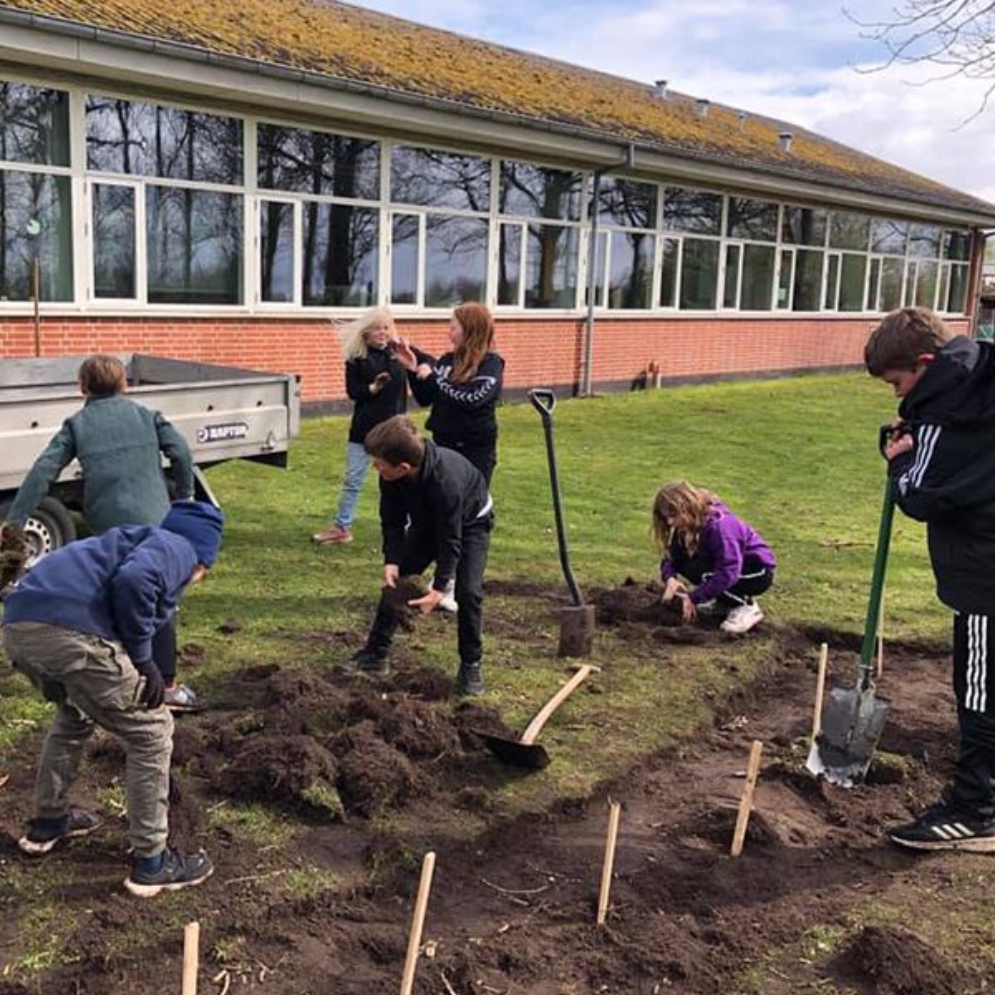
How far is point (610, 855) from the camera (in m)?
3.328
